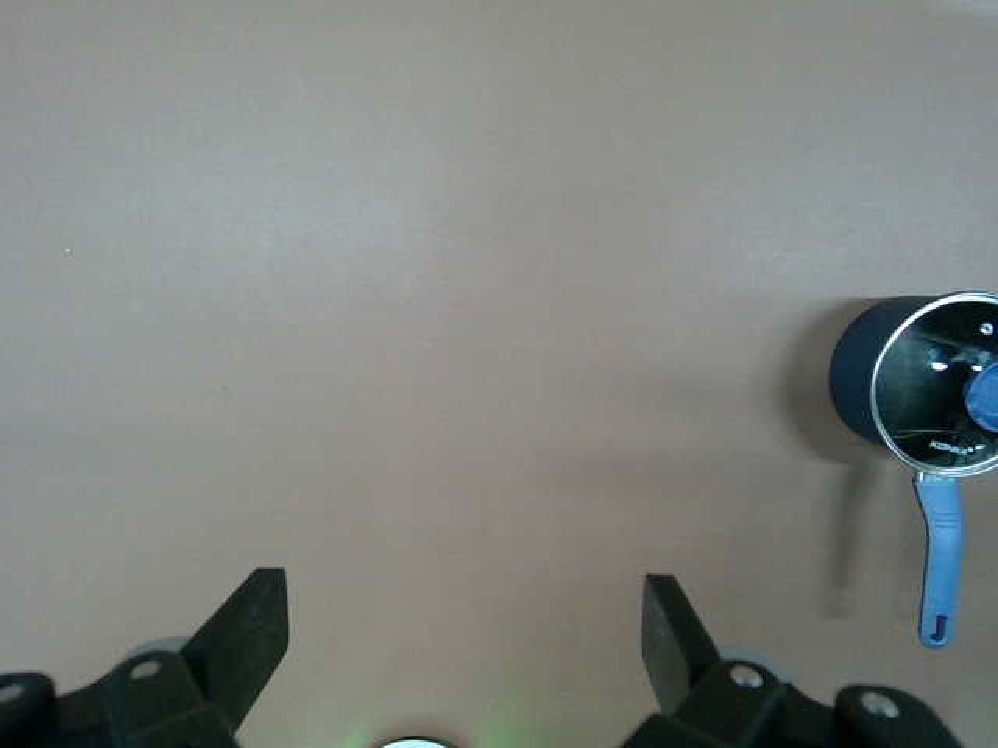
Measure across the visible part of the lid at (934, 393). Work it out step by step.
True span ≈ 17.1 cm
Edge pixels: (934, 303), (934, 472)
Apparent span = 472 - 303 = 169 px
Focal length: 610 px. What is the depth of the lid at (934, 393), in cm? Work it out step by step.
Depth = focal length · true span / apparent span = 610 · 17.1 / 169 = 61.7 cm
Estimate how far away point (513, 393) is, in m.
0.64
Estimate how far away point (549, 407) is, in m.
0.64
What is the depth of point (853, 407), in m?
0.60
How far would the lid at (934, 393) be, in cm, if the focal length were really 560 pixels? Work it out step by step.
Depth = focal length · true span / apparent span = 560 · 17.1 / 169 = 56.7 cm
